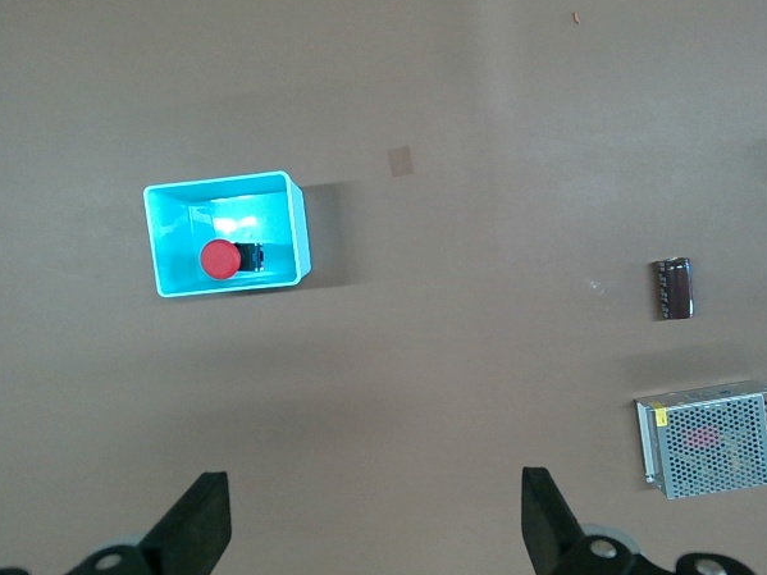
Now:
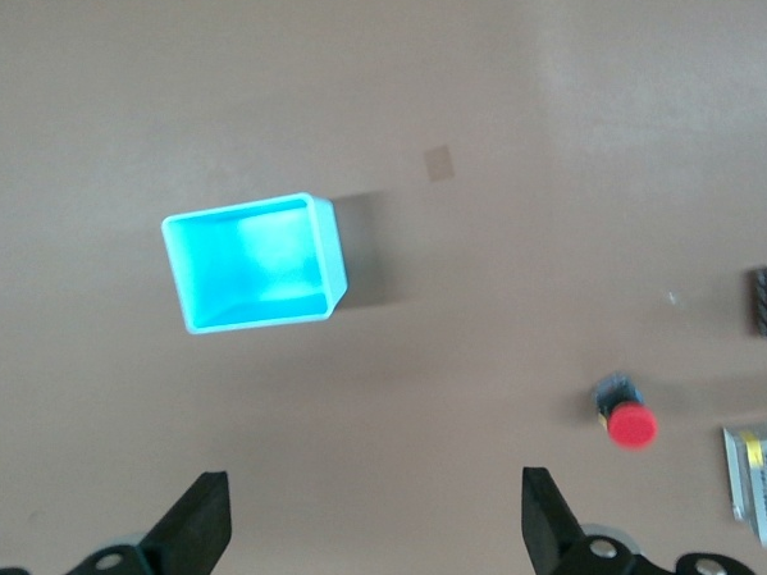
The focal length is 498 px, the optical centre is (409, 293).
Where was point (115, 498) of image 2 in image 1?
[48, 485]
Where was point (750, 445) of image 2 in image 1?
[658, 411]
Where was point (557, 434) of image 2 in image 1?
[496, 409]
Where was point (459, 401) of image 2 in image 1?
[409, 377]
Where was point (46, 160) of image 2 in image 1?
[22, 134]
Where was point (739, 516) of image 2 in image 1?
[650, 478]
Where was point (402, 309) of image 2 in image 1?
[361, 289]
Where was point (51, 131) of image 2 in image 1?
[32, 107]
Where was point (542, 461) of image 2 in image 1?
[482, 435]
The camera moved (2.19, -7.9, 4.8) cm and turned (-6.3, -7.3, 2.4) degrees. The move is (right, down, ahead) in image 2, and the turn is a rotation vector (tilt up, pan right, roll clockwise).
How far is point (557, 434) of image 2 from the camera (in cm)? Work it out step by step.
In image 1: (496, 409)
Lens distortion: small
Corrected for the turn = (496, 409) rotated by (6.3, 7.3, -2.4) degrees = (565, 350)
Parallax in y = 350 − 434 = -84 px
Pixels from centre = 350 − 293 = 57 px
Depth = (focal length × move down − pixels from centre × move ahead) ÷ parallax = (498 × (-7.9) − 57 × 4.8) ÷ (-84) = (-3934.2 − 273.6) ÷ (-84) = -4207.8 ÷ (-84) = 50.1 cm
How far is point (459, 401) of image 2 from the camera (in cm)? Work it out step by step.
In image 1: (409, 377)
Lens distortion: small
Corrected for the turn = (409, 377) rotated by (6.3, 7.3, -2.4) degrees = (475, 321)
Parallax in y = 321 − 401 = -80 px
Pixels from centre = 321 − 293 = 28 px
Depth = (focal length × move down − pixels from centre × move ahead) ÷ parallax = (498 × (-7.9) − 28 × 4.8) ÷ (-80) = (-3934.2 − 134.4) ÷ (-80) = -4068.6 ÷ (-80) = 50.9 cm
